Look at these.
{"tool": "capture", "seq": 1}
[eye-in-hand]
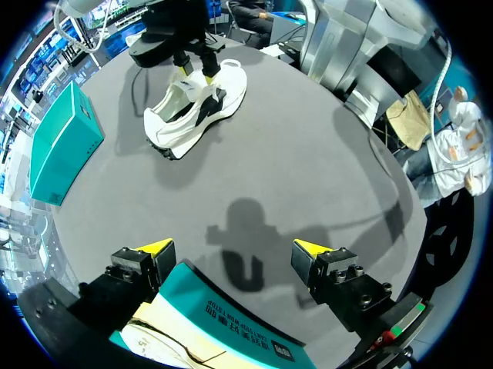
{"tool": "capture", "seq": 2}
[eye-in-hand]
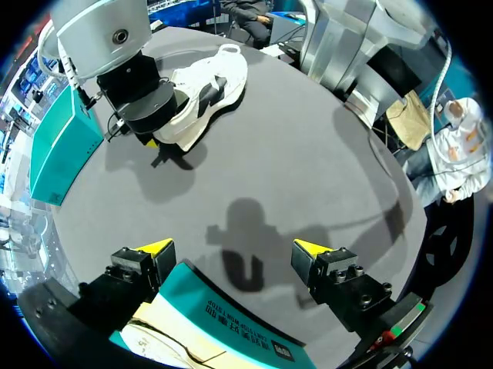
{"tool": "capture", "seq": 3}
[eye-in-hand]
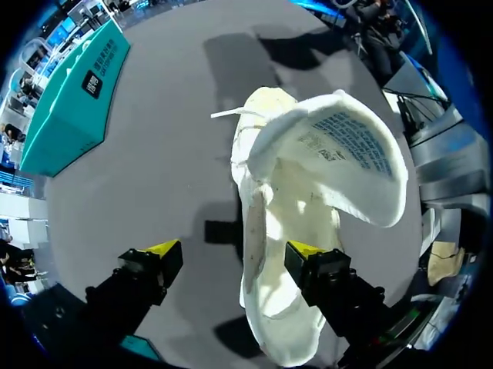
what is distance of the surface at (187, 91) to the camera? about 225 millimetres
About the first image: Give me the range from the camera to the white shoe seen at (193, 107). about 264 millimetres
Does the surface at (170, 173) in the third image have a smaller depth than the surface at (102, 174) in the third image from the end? yes
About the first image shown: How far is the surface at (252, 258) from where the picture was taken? about 284 millimetres
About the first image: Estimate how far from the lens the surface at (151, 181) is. about 314 millimetres
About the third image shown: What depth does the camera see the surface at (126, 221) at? about 198 millimetres
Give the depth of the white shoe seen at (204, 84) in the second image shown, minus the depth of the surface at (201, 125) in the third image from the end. -44 millimetres
